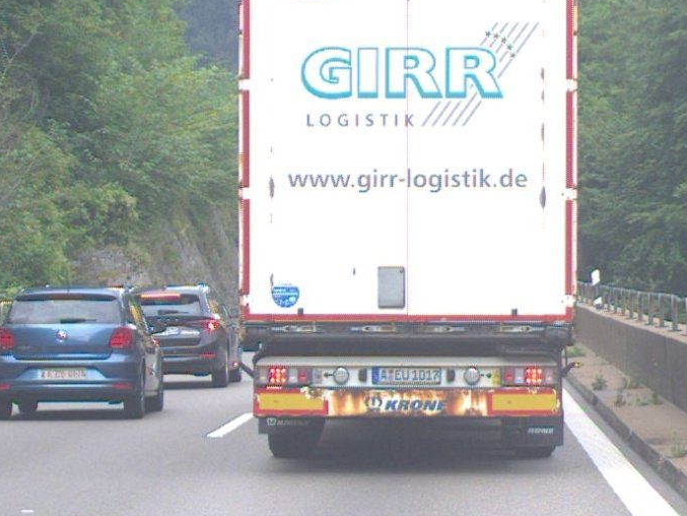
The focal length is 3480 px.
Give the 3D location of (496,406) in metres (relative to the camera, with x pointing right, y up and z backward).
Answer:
(1.14, -1.09, -25.67)

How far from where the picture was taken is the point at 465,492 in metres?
24.9

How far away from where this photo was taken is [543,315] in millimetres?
25398

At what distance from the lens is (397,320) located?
25453mm

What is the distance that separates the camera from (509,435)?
2724 cm

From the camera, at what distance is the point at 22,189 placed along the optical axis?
253ft

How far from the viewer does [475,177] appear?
2545cm

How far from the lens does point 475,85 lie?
25.5 metres

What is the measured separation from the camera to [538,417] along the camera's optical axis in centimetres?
2575

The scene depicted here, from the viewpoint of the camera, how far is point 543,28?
25.4m
